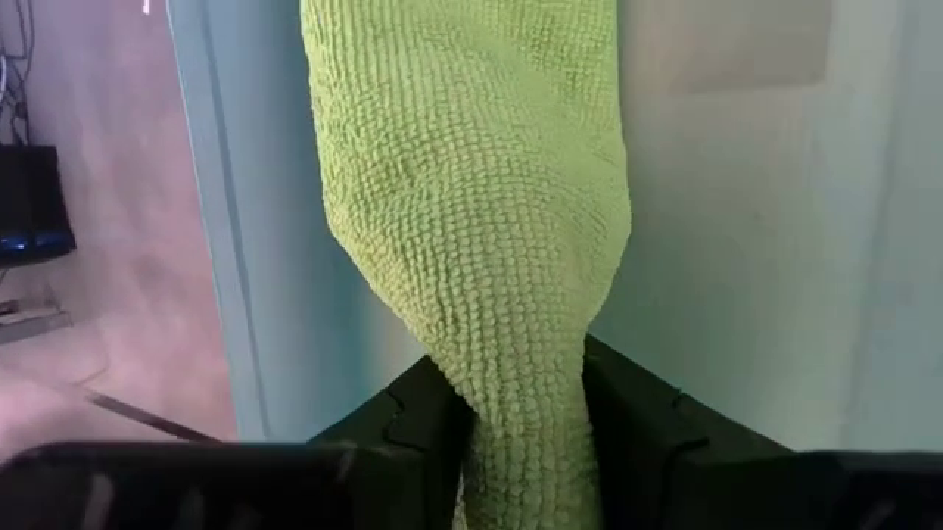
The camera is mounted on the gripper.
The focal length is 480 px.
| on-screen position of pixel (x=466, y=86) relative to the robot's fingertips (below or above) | above |
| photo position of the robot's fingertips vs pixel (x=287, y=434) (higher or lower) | higher |
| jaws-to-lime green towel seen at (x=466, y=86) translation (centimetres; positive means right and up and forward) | [-1, 6, 1] |
